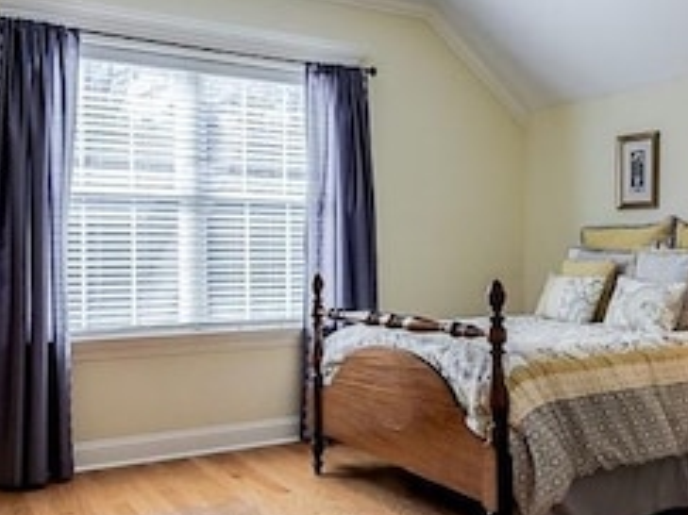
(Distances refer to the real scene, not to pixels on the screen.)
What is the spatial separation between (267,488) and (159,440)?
787 mm

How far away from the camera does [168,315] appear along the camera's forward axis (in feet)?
14.3

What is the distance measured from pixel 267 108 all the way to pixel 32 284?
1.61 m

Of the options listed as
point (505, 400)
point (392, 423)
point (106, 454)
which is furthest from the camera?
point (106, 454)

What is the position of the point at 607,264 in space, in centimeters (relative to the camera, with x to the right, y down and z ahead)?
(142, 4, 434)

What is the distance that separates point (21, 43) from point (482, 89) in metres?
2.83

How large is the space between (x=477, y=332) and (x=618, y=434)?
25.9 inches

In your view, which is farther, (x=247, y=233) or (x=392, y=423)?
(x=247, y=233)

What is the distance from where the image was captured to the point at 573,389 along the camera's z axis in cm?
296

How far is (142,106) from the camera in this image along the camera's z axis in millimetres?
4297

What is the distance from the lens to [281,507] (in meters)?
3.49

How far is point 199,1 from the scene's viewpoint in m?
4.41

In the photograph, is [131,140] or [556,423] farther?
[131,140]

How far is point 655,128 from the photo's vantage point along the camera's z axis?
4.64m

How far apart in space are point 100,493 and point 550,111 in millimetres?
3580

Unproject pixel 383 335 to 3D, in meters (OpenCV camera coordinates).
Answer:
(0.18, 0.35, 3.63)

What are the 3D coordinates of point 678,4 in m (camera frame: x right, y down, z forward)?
(1.68, -1.27, 4.08)

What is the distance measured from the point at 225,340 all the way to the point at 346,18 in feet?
6.60

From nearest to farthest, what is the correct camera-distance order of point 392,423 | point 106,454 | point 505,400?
1. point 505,400
2. point 392,423
3. point 106,454

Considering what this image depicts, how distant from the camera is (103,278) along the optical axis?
4181 mm

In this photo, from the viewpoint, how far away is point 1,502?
3597 millimetres

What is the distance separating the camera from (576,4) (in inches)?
175
